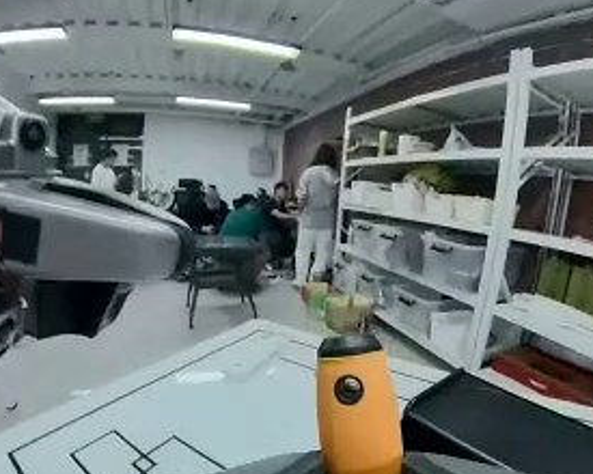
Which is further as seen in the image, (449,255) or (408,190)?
(408,190)

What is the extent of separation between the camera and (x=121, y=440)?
0.351 meters

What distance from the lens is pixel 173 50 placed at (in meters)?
4.154

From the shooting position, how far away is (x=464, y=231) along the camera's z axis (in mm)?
2065

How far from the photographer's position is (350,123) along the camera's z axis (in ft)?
10.626

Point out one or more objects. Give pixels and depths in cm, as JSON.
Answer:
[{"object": "container", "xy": [520, 431], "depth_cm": 26.8}, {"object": "handle", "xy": [359, 464], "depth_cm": 8.9}]

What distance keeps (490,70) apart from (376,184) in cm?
138.1

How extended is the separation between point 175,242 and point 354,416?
104 mm

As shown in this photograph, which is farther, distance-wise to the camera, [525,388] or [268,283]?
[268,283]

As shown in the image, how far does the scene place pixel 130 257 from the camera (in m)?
0.137

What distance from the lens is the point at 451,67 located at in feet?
9.009

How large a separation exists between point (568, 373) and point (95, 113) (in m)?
7.768

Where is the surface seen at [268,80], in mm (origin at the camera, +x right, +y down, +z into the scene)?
(-502, -2524, 5229)

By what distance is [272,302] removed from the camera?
3.279 metres

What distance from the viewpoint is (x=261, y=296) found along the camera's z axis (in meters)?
3.428

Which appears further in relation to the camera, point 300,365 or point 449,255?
point 449,255

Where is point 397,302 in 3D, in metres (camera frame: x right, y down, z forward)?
(0.743, 0.482, 2.293)

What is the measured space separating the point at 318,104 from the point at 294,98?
478 millimetres
